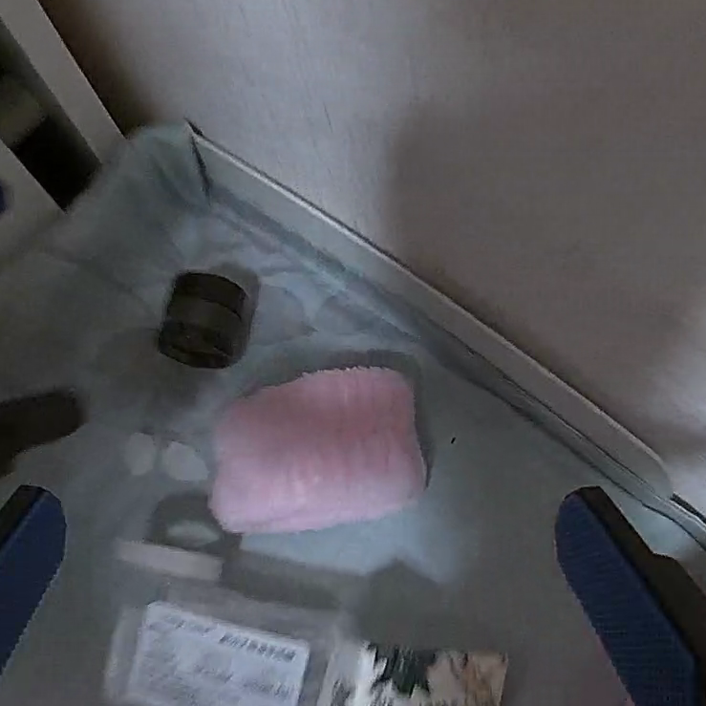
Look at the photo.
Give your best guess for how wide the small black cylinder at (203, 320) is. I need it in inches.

1.3 in

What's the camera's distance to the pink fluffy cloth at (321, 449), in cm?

17.2 cm

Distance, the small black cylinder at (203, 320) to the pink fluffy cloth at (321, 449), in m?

0.070 m

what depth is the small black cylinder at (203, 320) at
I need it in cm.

21.2 cm

